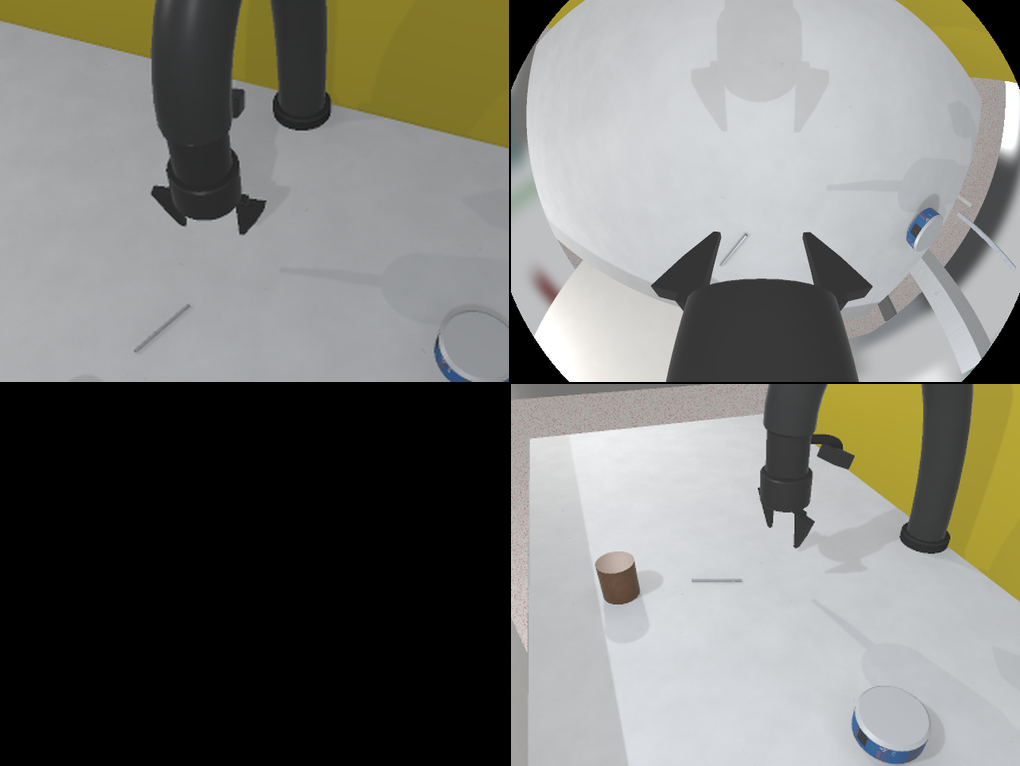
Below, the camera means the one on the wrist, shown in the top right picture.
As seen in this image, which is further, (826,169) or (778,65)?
(826,169)

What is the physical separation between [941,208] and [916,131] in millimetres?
210

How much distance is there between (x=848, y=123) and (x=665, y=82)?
21.1 centimetres

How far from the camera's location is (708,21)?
0.112 metres

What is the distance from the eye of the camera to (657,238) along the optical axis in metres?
0.236

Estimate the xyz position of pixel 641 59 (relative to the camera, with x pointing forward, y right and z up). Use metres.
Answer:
(0.123, -0.151, 0.160)

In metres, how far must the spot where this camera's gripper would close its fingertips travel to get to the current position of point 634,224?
0.239

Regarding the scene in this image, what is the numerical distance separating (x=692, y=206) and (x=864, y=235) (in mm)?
261

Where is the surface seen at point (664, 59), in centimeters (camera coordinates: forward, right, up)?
(12.8, -11.5, 14.8)

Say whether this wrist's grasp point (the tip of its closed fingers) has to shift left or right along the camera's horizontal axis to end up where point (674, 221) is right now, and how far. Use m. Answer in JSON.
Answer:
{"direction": "left", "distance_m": 0.128}

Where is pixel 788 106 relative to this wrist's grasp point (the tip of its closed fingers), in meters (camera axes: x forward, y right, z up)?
(0.029, 0.026, 0.121)

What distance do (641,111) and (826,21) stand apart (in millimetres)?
240

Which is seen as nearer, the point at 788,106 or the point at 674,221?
the point at 788,106

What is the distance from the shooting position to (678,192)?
0.199 metres

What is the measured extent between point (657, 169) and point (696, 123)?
0.264 ft

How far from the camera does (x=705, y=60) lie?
134mm

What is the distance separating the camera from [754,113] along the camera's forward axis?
0.162m

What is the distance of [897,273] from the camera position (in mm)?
300

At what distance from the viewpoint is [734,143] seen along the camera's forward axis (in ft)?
0.574

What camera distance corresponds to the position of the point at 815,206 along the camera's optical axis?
209mm

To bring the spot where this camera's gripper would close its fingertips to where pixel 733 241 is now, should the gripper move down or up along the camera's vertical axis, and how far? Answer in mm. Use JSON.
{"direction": "down", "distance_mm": 38}

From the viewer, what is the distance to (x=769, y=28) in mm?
120

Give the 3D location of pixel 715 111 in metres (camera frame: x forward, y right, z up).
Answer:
(0.160, -0.053, 0.083)

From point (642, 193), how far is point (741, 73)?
0.204 meters
